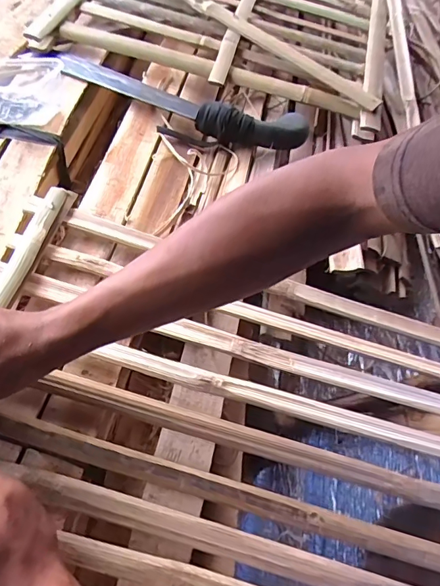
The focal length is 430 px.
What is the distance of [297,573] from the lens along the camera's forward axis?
13.26 inches

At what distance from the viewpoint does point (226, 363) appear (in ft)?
1.420

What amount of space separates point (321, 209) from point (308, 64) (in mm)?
429

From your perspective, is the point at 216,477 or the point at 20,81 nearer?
the point at 216,477

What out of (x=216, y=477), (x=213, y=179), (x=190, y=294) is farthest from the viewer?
(x=213, y=179)

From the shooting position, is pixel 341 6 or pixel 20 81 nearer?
pixel 20 81

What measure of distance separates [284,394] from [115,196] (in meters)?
0.275

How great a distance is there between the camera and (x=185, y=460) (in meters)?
0.388

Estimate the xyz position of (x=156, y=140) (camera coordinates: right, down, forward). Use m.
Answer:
(-0.079, -0.191, 0.525)

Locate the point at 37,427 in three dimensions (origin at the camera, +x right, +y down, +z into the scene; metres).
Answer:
(-0.144, 0.105, 0.340)

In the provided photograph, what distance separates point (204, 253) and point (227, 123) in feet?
0.979

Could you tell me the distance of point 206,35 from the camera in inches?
24.79

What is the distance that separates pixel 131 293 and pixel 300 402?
199 millimetres

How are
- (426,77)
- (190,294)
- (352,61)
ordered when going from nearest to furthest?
1. (190,294)
2. (352,61)
3. (426,77)

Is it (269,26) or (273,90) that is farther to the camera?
(269,26)

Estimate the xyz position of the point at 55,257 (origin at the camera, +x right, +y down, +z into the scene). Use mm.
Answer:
(-160, -34, 413)

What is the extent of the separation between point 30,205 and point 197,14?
1.398 ft

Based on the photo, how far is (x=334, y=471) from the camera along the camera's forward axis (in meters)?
0.382

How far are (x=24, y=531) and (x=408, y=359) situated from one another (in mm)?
369

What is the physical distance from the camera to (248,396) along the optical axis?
39.2 cm

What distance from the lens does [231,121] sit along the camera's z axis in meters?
0.519

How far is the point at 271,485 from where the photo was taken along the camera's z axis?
1.571ft

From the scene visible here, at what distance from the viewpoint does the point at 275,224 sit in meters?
0.281
